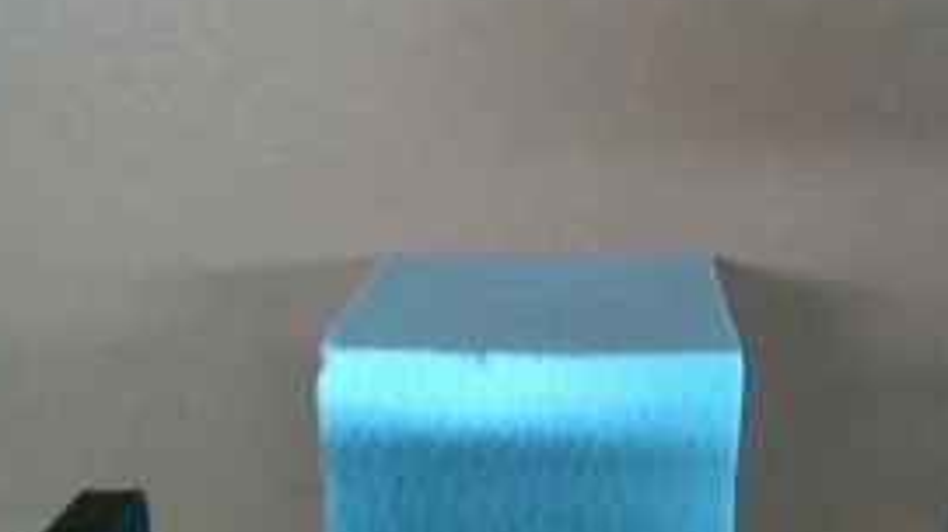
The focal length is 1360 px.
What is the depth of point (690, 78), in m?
0.239
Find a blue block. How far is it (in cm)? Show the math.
Location: (529, 414)
Edges: (327, 510), (732, 510)
Size in pixels = 732 − 327 = 405 px
Actual size ≈ 5.4 cm
Depth = focal length × actual size / size in pixels = 1360 × 5.4 / 405 = 18.1 cm
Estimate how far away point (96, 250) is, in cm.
23.8
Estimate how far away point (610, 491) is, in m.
0.182
